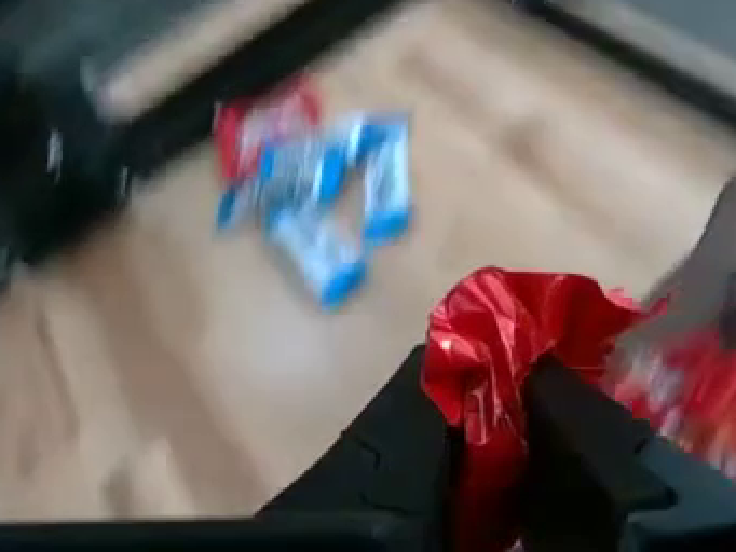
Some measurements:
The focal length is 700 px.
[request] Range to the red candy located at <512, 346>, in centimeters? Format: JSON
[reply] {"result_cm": 9.1}
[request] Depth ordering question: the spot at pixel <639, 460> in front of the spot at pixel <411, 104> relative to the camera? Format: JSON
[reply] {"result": true}
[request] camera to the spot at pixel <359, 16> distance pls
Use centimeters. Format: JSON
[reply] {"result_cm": 57.9}
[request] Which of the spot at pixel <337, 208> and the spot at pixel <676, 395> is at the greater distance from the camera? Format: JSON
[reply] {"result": "spot at pixel <337, 208>"}
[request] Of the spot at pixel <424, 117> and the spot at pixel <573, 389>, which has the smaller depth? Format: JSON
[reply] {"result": "spot at pixel <573, 389>"}
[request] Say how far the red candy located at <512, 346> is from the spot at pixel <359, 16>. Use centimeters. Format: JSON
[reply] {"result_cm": 53.8}
